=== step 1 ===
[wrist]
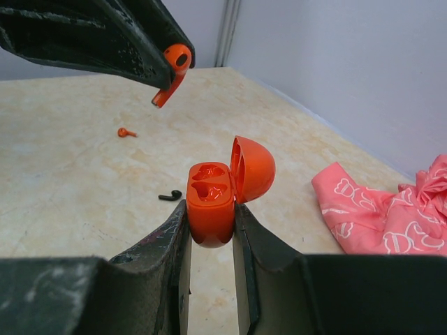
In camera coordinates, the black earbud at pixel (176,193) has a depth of 15 inches.
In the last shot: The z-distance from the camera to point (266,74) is 32 inches.
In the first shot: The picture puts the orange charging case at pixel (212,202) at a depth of 4 inches.
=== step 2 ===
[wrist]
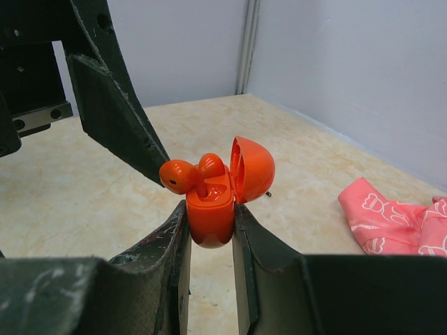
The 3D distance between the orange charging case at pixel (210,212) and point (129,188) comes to 14 inches.
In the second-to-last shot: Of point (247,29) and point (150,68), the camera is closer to point (150,68).
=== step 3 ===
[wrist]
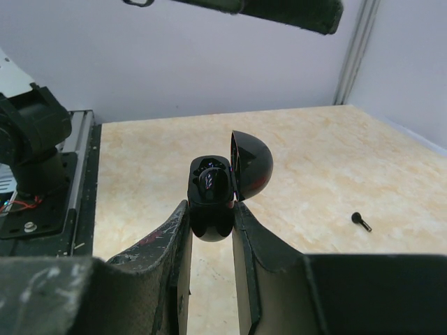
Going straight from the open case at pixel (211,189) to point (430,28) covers 29 inches.
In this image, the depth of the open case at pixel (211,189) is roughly 5 inches.
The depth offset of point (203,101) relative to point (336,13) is 24 inches.
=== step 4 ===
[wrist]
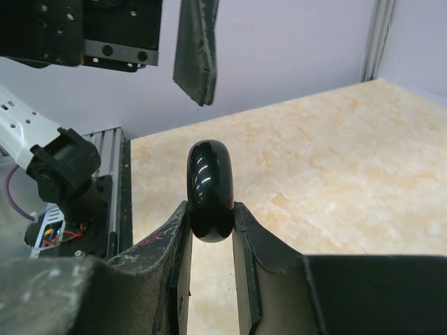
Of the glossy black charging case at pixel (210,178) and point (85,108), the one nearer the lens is the glossy black charging case at pixel (210,178).
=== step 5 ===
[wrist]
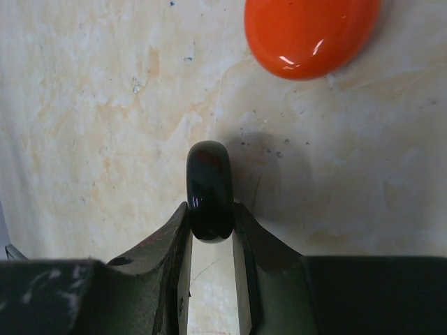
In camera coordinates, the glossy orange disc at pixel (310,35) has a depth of 4 inches.
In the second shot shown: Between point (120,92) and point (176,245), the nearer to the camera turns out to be point (176,245).
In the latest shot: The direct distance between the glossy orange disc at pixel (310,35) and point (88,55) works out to 8 inches.
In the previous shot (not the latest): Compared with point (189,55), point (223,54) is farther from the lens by 22 inches.
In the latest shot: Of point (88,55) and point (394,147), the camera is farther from point (88,55).
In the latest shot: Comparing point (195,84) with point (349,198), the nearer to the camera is point (349,198).
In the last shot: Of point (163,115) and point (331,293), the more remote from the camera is point (163,115).
